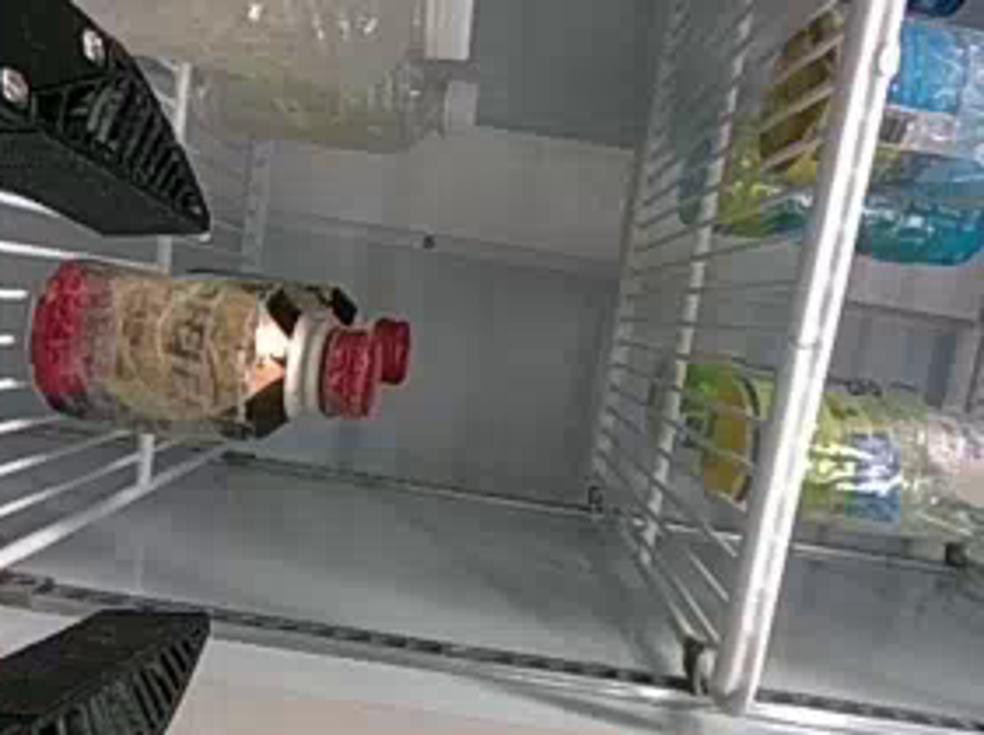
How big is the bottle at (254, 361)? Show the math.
True span ≈ 19.0 cm
Edges: (29, 339), (406, 376)
Span in pixels = sqrt((406 - 29)^2 + (376 - 339)^2) = 379 px
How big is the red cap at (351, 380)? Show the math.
True span ≈ 3.6 cm
Edges: (351, 330), (351, 418)
Span in pixels = 418 - 330 = 88 px
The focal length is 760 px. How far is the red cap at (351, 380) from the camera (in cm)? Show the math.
Distance from the camera = focal length * true span / span in pixels = 760 * 3.6 / 88 = 31.1 cm
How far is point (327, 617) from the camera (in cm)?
32.9
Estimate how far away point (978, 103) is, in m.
0.278
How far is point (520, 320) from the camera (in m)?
0.585
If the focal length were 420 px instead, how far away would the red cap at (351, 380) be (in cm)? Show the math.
Distance from the camera = focal length * true span / span in pixels = 420 * 3.6 / 88 = 17.2 cm
